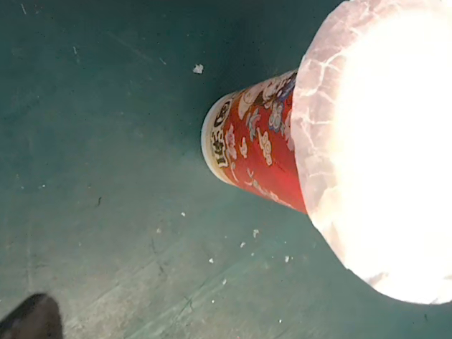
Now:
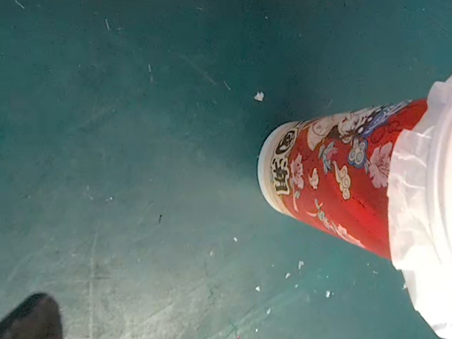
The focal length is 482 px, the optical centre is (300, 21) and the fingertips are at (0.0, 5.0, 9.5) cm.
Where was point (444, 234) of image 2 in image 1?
[343, 187]
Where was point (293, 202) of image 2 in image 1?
[232, 173]
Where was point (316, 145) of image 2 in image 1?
[244, 113]
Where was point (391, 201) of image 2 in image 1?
[298, 163]
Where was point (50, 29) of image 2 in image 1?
out of view
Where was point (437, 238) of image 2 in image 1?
[337, 192]
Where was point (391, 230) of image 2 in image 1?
[303, 190]
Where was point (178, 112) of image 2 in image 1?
[110, 93]
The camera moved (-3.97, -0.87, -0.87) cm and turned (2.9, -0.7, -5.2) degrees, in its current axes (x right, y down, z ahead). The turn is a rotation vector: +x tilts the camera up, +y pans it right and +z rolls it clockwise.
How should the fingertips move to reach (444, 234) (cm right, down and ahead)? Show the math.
Match in image 1: (343, 187)
Lens distortion: small
Without the rotation = (343, 187) rotated by (-2.9, 0.7, 5.2) degrees = (333, 219)
Shift in x = 333 - 444 = -111 px
Pixels from centre = 333 - 300 = 33 px
Depth = (focal length · move right - pixels from centre · move ahead) / shift = (482 · (-3.97) - 33 · (-0.87)) / (-111) = (-1913.54 - (-28.71)) / (-111) = -1884.83 / (-111) = 17.0 cm
Right of the camera ≈ 5.0 cm
Down from the camera ≈ 6.9 cm
Offset = (right, down, depth) - fingertips = (5.0, 6.9, 17.0) - (0.0, 5.0, 9.5) = (5.0, 1.9, 7.5) cm
If I closed now, would that point be between the fingertips? no
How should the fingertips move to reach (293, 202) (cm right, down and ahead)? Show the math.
Match in image 1: (232, 173)
Lens distortion: small
Without the rotation = (232, 173) rotated by (-2.9, 0.7, 5.2) degrees = (222, 193)
Shift in x = 222 - 293 = -71 px
Pixels from centre = 222 - 300 = -78 px
Depth = (focal length · move right - pixels from centre · move ahead) / shift = (482 · (-3.97) - (-78) · (-0.87)) / (-71) = (-1913.54 - 67.86) / (-71) = -1981.4 / (-71) = 27.9 cm
Right of the camera ≈ -0.4 cm
Down from the camera ≈ 9.8 cm
Offset = (right, down, depth) - fingertips = (-0.4, 9.8, 27.9) - (0.0, 5.0, 9.5) = (-0.4, 4.8, 18.4) cm
If I closed now, would that point be between the fingertips? no
